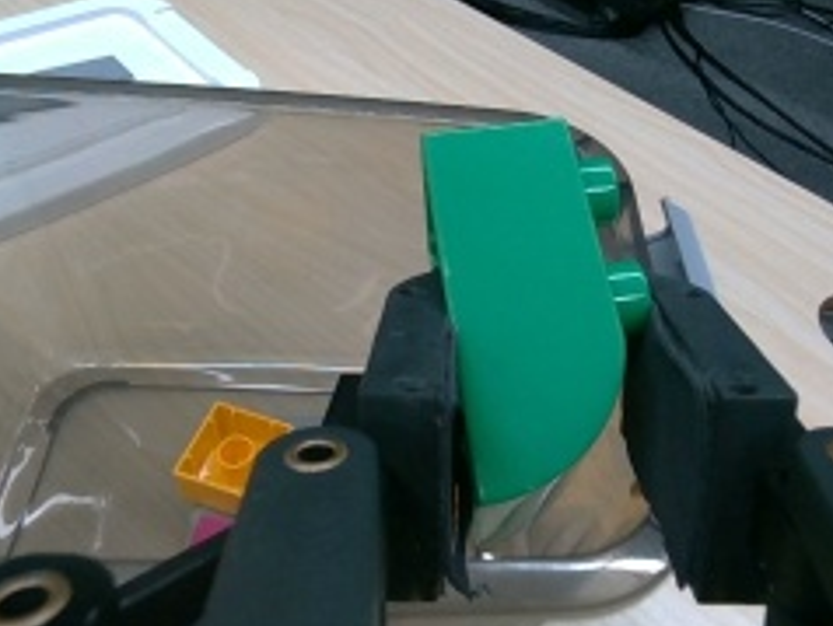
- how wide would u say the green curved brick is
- 19 millimeters.
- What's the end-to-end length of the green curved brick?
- 44 millimeters.
